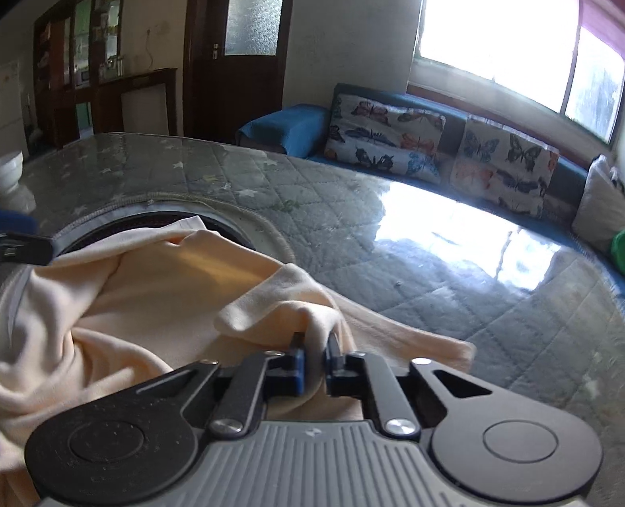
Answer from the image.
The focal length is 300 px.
Report the depth value at the cream garment near (147, 296). I need it in m. Tell me briefly. Approximately 0.173 metres.
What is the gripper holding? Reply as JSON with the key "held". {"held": "cream cloth"}
From where this photo was taken, how far away is the point at (267, 74), in m? Tell me briefly. It's roughly 1.803 metres from the lens.
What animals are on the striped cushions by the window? Butterflies, but the cushions aren't striped.
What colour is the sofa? The sofa is blue.
What distance separates the point at (266, 39) from the camera, in m? Tell me briefly. 1.780 metres.
